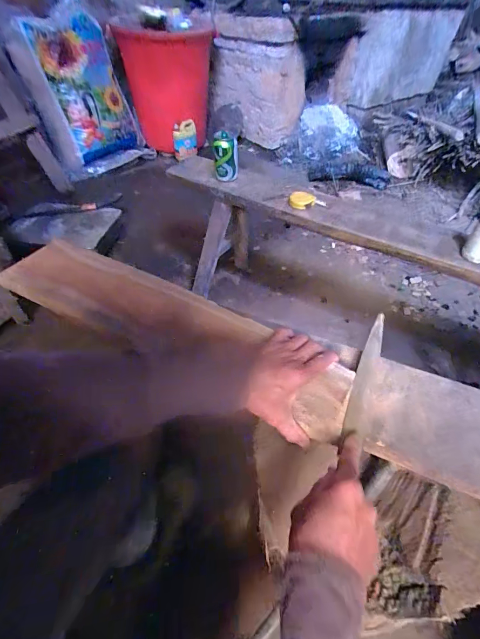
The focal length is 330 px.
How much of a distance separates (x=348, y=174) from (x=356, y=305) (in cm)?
101.0

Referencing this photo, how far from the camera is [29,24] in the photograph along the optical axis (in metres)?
1.50

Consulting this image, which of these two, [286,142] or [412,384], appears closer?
[412,384]

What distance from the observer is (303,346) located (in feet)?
1.54

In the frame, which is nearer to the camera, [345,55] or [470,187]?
[470,187]

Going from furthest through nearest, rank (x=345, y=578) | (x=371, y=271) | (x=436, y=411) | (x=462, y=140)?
(x=462, y=140)
(x=371, y=271)
(x=436, y=411)
(x=345, y=578)

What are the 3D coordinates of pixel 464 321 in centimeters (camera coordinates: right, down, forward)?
(82.9, 0.6, 120.6)

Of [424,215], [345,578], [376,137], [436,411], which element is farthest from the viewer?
[376,137]

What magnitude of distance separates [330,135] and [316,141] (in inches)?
5.20

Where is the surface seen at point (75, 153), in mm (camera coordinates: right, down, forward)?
(-938, -954, 1883)

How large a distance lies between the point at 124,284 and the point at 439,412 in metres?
0.54

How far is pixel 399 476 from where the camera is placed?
54.5 cm

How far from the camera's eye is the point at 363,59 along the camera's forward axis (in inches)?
85.07

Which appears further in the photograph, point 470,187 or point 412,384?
point 470,187

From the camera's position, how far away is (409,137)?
5.958 ft

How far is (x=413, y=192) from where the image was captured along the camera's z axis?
5.962 feet

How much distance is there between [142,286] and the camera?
0.59 meters

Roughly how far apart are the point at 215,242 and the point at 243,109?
145.1cm

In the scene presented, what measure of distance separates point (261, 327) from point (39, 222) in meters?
1.26

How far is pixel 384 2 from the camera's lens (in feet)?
6.65

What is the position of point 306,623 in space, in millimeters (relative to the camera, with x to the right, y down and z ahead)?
(48, 219, 243)

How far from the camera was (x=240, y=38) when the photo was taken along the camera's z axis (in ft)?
6.54

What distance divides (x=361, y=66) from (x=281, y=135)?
0.77 meters
